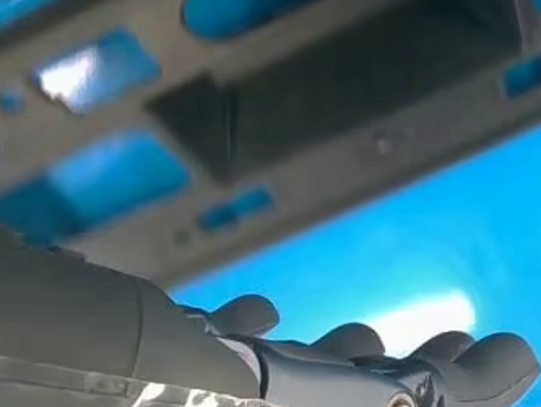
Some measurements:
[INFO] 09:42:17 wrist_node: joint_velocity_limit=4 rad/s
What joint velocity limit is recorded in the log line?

The recorded joint velocity limit is 4 rad/s.

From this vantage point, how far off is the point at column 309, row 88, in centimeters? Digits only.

33.7

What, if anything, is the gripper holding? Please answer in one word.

Nothing

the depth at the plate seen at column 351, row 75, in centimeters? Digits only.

33.3

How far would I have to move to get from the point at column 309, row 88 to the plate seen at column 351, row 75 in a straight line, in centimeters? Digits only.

2.1

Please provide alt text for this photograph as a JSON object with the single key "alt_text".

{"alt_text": "Dark grey robotic fingers below a grey-brown panel with cut-out openings, against a shiny blue surface."}

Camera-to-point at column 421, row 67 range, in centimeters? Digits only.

32.6

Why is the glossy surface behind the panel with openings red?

It is blue, not red.

